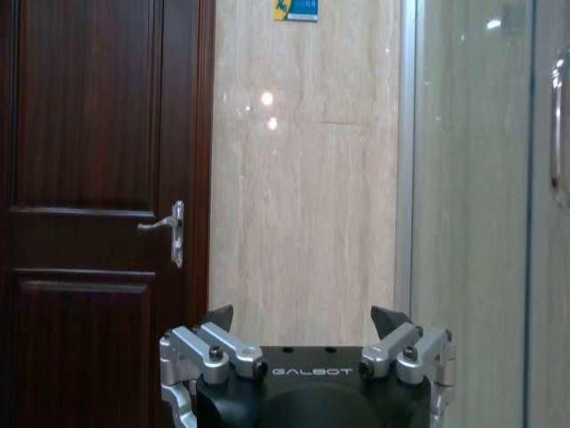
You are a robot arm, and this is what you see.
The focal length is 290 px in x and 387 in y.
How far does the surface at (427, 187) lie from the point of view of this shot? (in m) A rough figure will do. Close to 0.72 m.
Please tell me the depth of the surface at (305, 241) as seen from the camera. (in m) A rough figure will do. 0.78 m or so.
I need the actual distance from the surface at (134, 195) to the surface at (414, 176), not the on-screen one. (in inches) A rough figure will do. About 32 in apart.
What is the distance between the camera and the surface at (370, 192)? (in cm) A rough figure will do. The depth is 78 cm.
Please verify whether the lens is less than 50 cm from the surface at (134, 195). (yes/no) No
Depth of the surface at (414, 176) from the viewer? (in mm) Its depth is about 745 mm.
